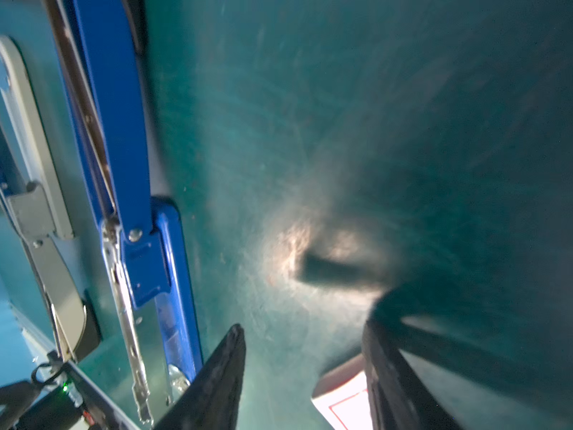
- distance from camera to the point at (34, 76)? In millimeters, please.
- Roughly 179 millimeters.
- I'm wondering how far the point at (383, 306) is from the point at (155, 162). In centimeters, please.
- About 13.3 centimeters apart.
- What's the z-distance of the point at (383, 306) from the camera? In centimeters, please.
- The point at (383, 306) sits about 9.2 centimeters away.
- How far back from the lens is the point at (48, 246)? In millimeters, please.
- Estimated at 230 millimeters.
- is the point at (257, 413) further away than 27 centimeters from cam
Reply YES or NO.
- NO
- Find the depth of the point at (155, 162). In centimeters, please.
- Roughly 13.8 centimeters.
